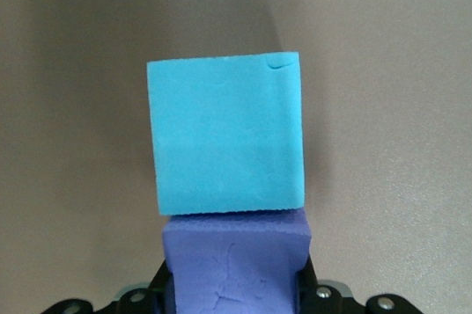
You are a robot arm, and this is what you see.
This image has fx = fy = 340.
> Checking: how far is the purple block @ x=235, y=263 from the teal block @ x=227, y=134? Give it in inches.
2 inches
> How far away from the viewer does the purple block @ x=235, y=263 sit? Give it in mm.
131 millimeters
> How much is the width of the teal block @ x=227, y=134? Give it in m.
0.06 meters
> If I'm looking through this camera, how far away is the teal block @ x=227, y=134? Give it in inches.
5 inches
